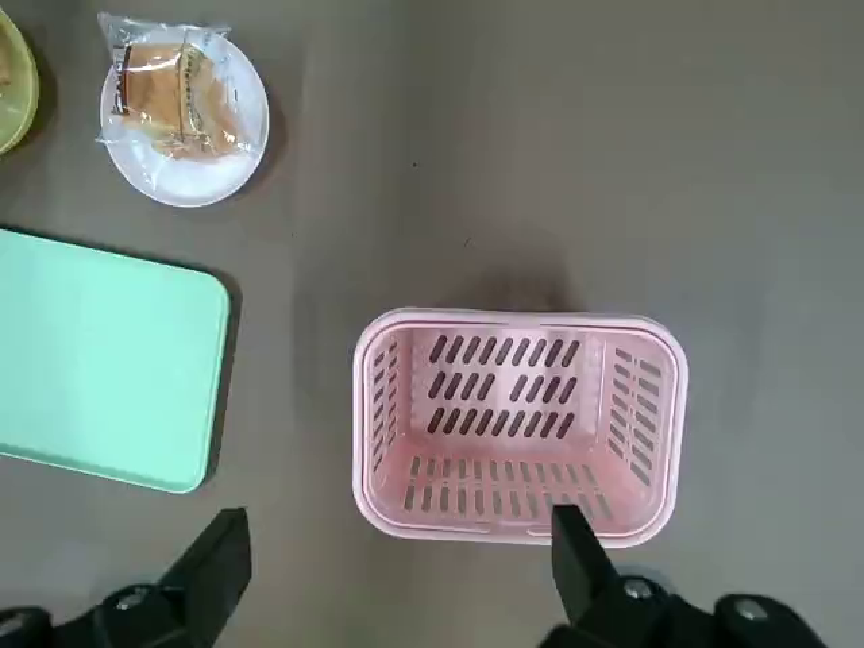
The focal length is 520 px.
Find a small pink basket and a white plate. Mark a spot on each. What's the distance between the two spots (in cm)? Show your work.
Small pink basket: at (496, 417), depth ≈ 59.2 cm
White plate: at (178, 182), depth ≈ 57.1 cm
Offset across the image ≈ 43.7 cm
Depth offset = 59.2 - 57.1 = 2.1 cm
Straight-line distance = √(offset across the image² + depth offset²) = √(43.7² + 2.1²) = 43.8 cm
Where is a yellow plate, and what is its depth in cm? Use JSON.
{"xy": [24, 104], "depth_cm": 55.5}
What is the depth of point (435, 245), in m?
0.569
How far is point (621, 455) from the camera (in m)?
0.532
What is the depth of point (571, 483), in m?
0.531
